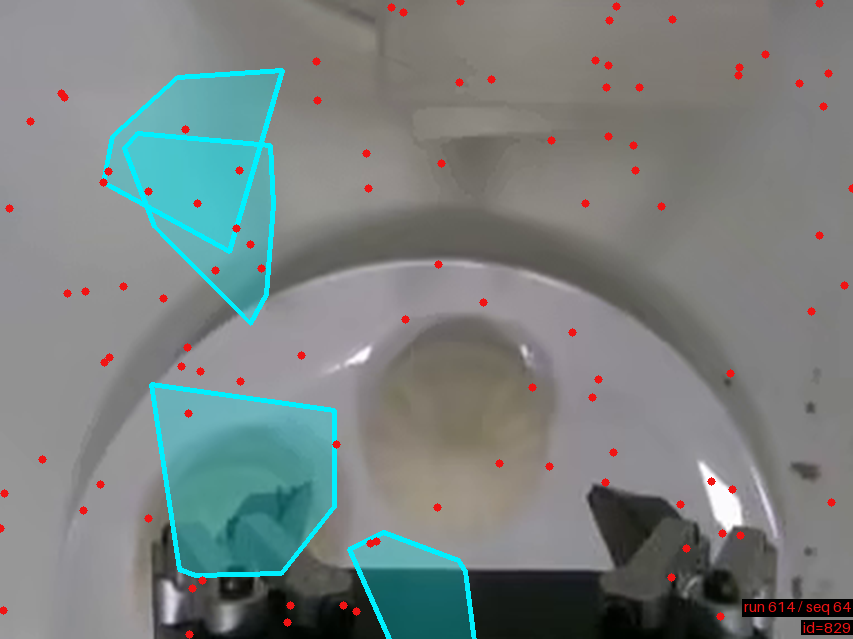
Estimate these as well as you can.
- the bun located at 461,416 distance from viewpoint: 12.5in
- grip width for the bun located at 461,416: 3.4in
